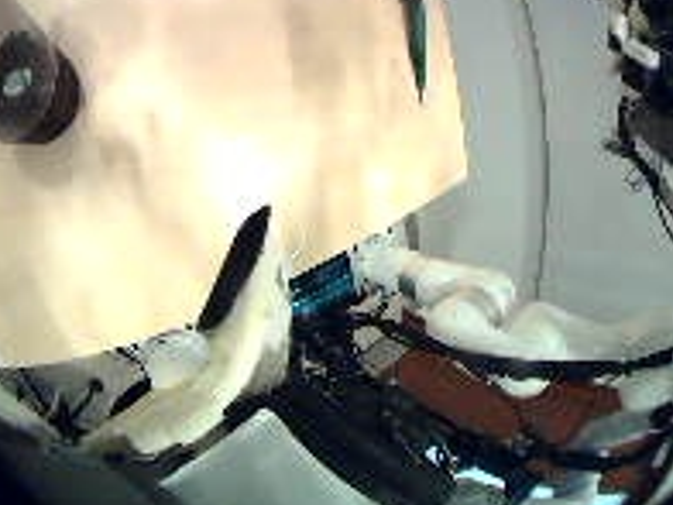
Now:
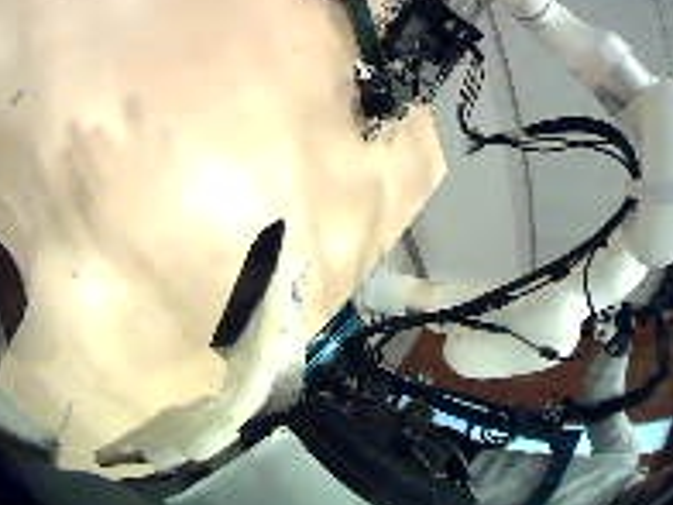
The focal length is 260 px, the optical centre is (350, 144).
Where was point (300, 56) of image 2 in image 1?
[360, 29]
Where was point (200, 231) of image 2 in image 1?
[246, 125]
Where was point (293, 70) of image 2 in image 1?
[352, 37]
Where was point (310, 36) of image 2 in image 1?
[371, 17]
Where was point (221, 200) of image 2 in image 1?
[270, 109]
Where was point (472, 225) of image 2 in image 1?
[480, 255]
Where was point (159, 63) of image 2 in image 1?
out of view
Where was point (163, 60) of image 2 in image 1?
out of view
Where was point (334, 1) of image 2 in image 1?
out of view
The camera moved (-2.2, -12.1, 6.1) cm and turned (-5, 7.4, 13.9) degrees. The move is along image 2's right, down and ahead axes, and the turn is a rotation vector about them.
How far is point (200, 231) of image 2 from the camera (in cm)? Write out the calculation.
In image 1: (246, 125)
Lens distortion: too large to triangulate
Depth ~ 27.8 cm
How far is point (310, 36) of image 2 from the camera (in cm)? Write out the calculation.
In image 1: (371, 17)
Lens distortion: too large to triangulate
Depth ~ 42.9 cm
